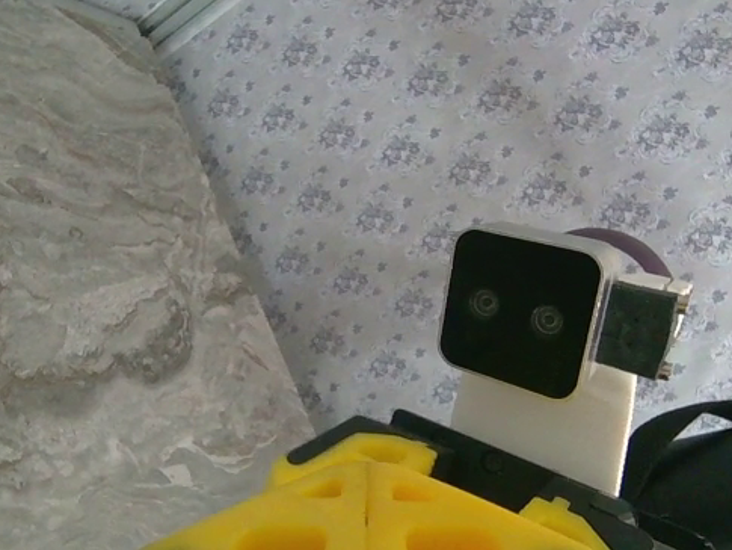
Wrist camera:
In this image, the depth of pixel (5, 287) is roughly 44.8 cm.
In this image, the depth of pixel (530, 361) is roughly 16.1 cm.
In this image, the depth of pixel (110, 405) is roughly 48.9 cm.
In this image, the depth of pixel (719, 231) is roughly 60.4 cm.
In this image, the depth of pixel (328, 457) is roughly 14.0 cm.
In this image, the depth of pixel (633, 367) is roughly 15.1 cm.
